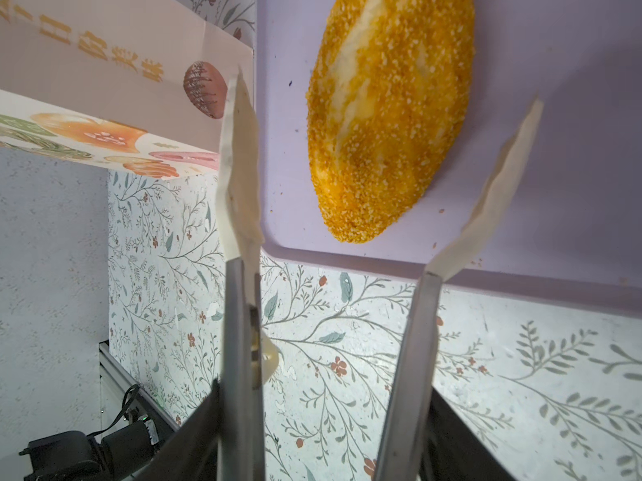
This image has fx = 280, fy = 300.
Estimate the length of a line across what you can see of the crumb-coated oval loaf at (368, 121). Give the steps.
Physical span ≈ 8.5 cm
Edges: (308, 121), (462, 121)
Span in the image = 462 - 308 = 154 px
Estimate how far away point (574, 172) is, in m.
0.135
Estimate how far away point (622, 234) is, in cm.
12.6
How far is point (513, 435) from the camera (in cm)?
15.5
